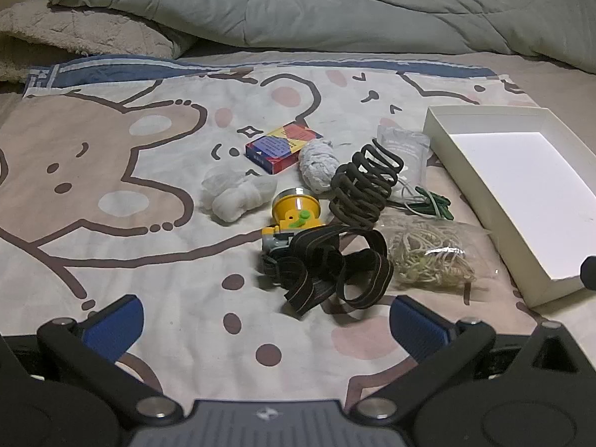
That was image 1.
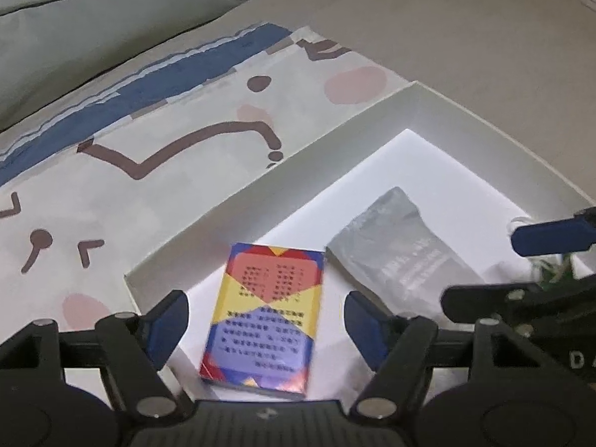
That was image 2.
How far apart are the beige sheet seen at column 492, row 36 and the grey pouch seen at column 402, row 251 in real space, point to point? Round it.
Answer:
Roughly 0.49 metres.
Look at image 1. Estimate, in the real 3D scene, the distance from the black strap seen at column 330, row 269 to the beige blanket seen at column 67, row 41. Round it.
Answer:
Roughly 0.64 metres.
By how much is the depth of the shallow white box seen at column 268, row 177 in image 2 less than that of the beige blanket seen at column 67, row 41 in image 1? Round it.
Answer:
0.36 metres.
